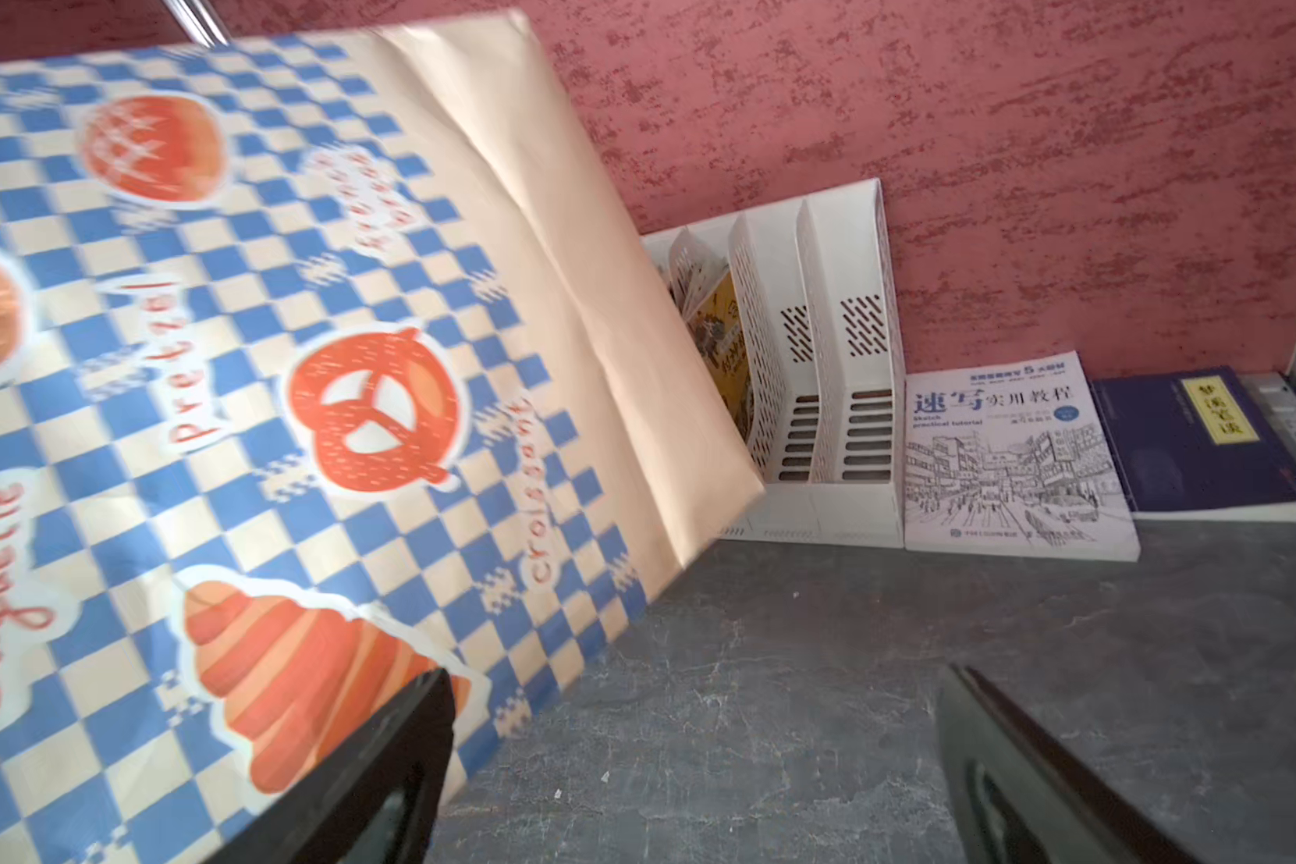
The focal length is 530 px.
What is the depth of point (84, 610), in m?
0.14
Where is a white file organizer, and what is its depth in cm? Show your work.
Location: (807, 247)
Edges: (760, 206), (841, 543)
Span in pixels = sqrt((841 - 760)^2 + (543 - 206)^2) = 347 px
True span ≈ 37.4 cm
Depth = focal length * true span / span in pixels = 530 * 37.4 / 347 = 57.1 cm
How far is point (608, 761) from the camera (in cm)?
49.2
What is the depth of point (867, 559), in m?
0.55
